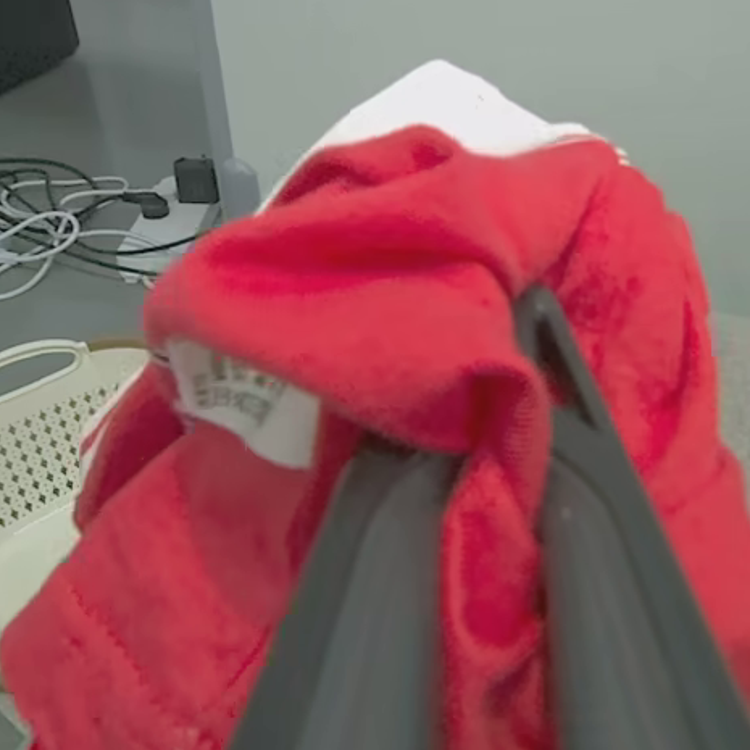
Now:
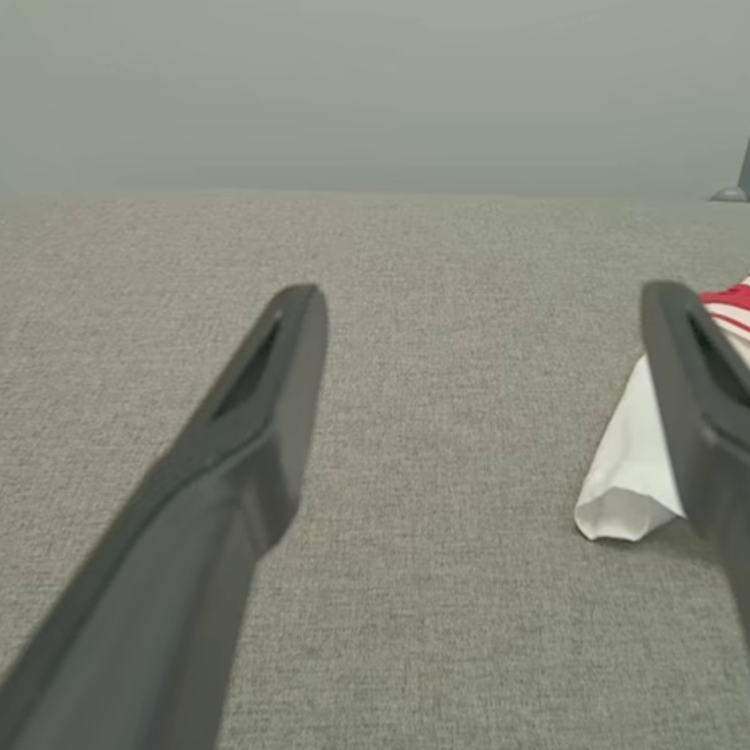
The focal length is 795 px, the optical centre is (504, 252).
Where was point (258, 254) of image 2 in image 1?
out of view
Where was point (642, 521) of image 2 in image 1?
out of view
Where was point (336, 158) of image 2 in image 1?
out of view
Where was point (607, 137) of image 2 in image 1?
out of view
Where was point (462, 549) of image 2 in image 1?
out of view
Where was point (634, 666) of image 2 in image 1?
out of view
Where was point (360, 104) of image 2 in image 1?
out of view
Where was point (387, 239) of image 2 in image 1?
out of view
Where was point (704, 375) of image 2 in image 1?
on the gripper
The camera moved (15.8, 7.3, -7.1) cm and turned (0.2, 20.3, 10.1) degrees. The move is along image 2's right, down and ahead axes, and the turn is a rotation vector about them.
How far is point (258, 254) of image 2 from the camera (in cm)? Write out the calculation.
Match in image 1: out of view, so can't triangulate
Depth by eye: about 42.3 cm
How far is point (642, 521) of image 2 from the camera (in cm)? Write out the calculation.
Match in image 1: out of view, so can't triangulate
Depth by eye: about 27.2 cm
